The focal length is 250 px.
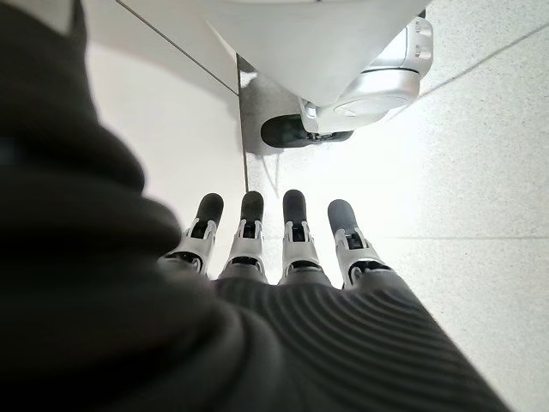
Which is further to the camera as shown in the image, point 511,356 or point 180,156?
point 511,356

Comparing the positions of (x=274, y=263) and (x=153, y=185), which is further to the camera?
(x=274, y=263)

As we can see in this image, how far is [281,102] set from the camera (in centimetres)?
52.8

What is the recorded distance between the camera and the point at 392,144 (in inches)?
19.35

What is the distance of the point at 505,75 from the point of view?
43.0cm

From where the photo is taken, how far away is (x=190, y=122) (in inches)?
12.18

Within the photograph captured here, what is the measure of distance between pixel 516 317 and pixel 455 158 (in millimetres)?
323

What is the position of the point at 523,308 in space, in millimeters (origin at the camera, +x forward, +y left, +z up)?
(465, -508, -189)

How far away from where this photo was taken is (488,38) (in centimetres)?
42.8

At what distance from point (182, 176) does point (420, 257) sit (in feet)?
1.584

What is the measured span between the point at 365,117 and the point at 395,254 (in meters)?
0.348

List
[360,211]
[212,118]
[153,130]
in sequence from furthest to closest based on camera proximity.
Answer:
[360,211] → [212,118] → [153,130]

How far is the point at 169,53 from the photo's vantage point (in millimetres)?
267

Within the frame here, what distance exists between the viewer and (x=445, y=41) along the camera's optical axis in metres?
0.446

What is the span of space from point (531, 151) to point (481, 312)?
30.7 cm

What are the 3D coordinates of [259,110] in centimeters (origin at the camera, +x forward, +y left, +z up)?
(53.9, -1.4, 20.7)

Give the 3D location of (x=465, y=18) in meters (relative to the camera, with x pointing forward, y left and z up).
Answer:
(0.433, -0.370, 0.330)

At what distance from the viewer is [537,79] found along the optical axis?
41.8 centimetres

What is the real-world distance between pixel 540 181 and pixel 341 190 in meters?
0.338

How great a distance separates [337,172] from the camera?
522 mm

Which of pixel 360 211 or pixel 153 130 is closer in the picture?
pixel 153 130

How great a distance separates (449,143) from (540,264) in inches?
10.95

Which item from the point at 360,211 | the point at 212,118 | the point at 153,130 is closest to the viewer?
the point at 153,130
